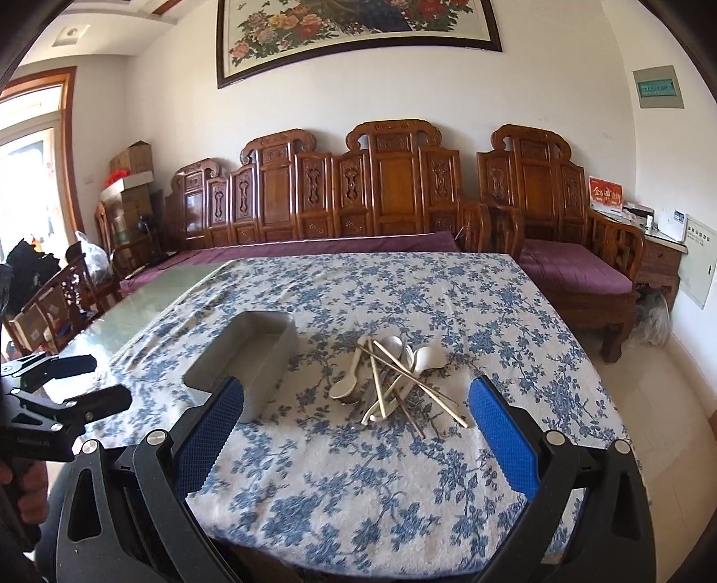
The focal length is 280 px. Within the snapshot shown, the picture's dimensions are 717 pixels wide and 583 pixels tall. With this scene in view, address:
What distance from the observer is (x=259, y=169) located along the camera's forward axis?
1508 mm

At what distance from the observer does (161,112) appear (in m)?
1.41

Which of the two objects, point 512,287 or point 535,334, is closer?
point 535,334

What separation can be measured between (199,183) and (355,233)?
48.47 inches

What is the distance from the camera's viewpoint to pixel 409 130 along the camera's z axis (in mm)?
1264

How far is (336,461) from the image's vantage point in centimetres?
27.6

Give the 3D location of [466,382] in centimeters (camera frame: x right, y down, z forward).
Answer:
(15.7, 11.4, 36.3)

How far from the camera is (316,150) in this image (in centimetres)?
144.2

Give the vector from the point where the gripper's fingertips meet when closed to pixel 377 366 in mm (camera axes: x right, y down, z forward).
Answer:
(31, 60, 283)

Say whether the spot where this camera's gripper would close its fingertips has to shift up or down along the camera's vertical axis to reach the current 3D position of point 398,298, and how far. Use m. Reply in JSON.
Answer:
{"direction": "up", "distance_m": 0.045}

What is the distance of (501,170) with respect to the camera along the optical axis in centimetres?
122.8

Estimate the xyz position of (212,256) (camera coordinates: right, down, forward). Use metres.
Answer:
(-0.884, -0.283, 1.507)

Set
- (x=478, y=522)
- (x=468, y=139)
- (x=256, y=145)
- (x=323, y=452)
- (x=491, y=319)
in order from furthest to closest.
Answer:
1. (x=256, y=145)
2. (x=468, y=139)
3. (x=491, y=319)
4. (x=323, y=452)
5. (x=478, y=522)

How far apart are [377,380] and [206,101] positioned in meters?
2.13

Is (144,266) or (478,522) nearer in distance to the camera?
(478,522)

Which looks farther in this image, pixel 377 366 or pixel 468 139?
pixel 468 139

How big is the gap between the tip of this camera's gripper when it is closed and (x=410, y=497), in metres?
0.20

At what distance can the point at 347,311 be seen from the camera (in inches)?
22.34

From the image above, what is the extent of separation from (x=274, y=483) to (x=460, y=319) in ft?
1.39

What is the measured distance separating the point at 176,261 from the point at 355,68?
165.2cm

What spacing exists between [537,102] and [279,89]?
5.105 feet

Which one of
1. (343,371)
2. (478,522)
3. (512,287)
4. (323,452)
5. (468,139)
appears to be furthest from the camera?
(468,139)

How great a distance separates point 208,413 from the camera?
0.262 feet

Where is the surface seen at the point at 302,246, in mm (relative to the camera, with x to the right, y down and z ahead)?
(-282, -291, 1401)

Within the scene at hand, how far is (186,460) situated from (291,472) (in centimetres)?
25.0

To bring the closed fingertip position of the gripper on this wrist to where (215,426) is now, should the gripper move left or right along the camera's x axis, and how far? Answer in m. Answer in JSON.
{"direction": "left", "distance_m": 0.052}

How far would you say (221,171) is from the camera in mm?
1583
